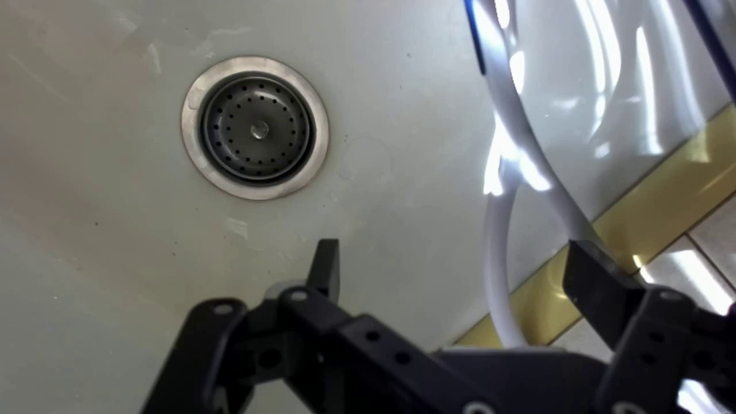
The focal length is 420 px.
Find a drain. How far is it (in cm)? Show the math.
Pixel: (254, 117)
Endpoints: (182, 128), (328, 128)
Apparent size = 328 - 182 = 146 px
True size: about 10.9 cm
Depth = focal length * true size / apparent size = 420 * 10.9 / 146 = 31.4 cm
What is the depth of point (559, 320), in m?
0.190
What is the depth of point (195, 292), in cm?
35.3
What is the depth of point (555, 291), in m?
0.192
